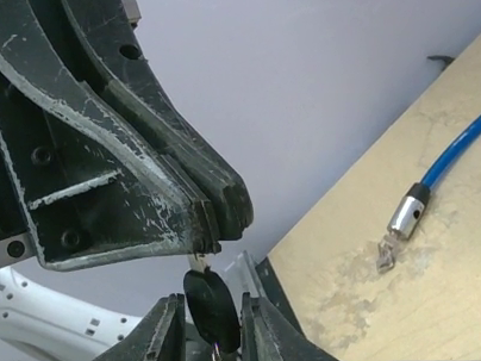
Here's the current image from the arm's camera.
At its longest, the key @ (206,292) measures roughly 2.5 cm.
